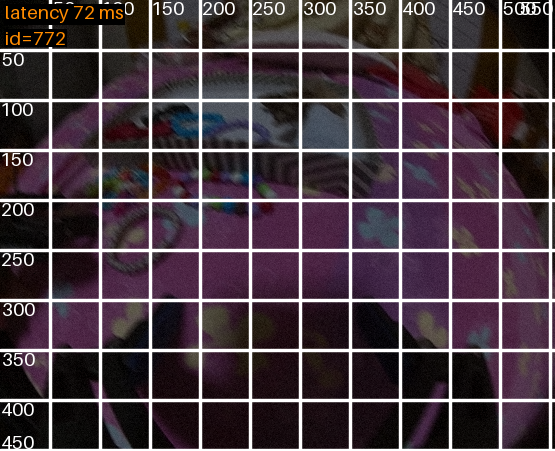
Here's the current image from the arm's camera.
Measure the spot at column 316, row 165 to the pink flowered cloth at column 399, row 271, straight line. 9.6 centimeters.
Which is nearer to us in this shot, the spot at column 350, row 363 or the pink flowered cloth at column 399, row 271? The spot at column 350, row 363.
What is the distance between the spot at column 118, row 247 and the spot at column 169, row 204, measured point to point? 5.6 centimeters.
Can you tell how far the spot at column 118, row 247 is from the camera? 13.6 centimeters.
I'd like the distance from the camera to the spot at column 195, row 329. 10.8 centimeters.
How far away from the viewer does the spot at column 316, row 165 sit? 14.5 centimeters.
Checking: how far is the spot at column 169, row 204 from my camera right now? 15.9 centimeters.
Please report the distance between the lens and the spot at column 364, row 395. 8.4 centimeters.
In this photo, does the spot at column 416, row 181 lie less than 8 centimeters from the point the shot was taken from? No.
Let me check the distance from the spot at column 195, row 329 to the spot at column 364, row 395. 10.3 centimeters.
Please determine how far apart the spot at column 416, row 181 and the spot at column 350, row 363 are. 19.2 centimeters.
